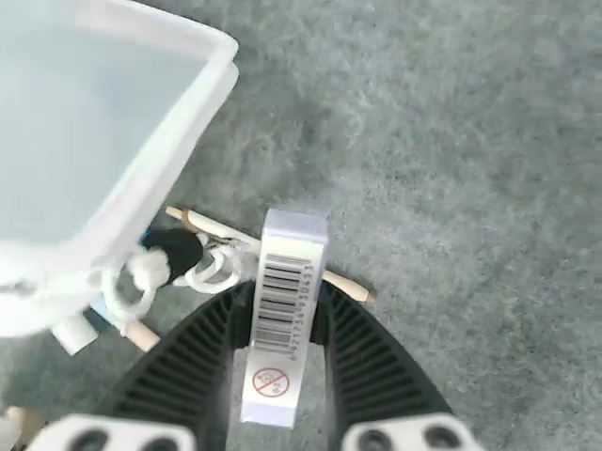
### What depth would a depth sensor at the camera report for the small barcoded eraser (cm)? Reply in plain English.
Relative to the camera, the small barcoded eraser sits at a depth of 11 cm.

